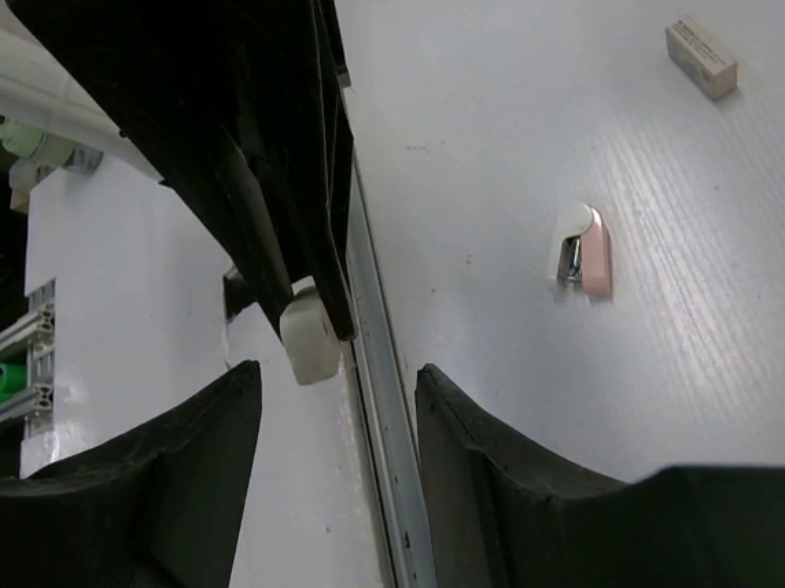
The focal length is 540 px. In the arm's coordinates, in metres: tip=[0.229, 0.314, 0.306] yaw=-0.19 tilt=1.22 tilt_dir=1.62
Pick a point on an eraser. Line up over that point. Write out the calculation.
Eraser: pixel (695, 51)
Going straight down, the gripper lands at: (336, 373)
Error right in the image ≈ 0.113 m
Error up in the image ≈ 0.242 m
Image right, in the arm's axes = (cos(yaw), sin(yaw)) = (cos(-0.19), sin(-0.19)) = (0.982, -0.189)
Image up, in the arm's axes = (-sin(yaw), cos(yaw)) = (0.189, 0.982)
Move = error right * image right + error up * image up = 0.113 * (0.982, -0.189) + 0.242 * (0.189, 0.982) = (0.157, 0.216) m
Goal = tip + move = (0.229, 0.314) + (0.157, 0.216) = (0.386, 0.530) m
Distance to move = sqrt(0.157^2 + 0.216^2) = 0.267 m
Lined up before the move (within 0.02 m)? 0.267 >= 0.02, so no
